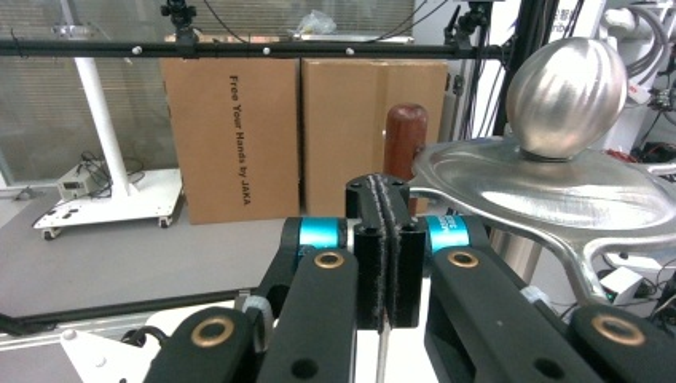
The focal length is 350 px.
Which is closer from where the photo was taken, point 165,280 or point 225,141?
point 165,280

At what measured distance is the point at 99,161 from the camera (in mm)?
2190

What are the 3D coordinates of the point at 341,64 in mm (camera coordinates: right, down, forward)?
(18, -601, 1656)

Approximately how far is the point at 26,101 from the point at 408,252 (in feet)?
9.633

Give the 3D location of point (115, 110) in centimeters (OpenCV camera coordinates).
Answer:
(-151.6, -54.1, 234.2)

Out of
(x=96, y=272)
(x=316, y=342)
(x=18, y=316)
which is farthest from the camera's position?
(x=96, y=272)

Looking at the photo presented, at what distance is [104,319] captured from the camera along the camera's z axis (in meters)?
1.329

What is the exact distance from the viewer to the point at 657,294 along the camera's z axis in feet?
4.851

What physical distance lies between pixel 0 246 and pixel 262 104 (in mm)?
1521

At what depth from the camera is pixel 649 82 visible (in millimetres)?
2243

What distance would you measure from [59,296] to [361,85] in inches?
64.38

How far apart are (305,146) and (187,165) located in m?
0.624

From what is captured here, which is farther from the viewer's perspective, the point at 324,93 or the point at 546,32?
the point at 324,93

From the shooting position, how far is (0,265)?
1625mm

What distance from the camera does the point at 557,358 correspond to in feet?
0.155

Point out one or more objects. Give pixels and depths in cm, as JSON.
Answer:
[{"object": "ball knob", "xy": [566, 88], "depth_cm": 10.0}, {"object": "white wheeled stand", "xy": [112, 198], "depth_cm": 205.1}]

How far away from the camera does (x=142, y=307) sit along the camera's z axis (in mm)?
1382

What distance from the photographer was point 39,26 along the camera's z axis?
6.544 feet
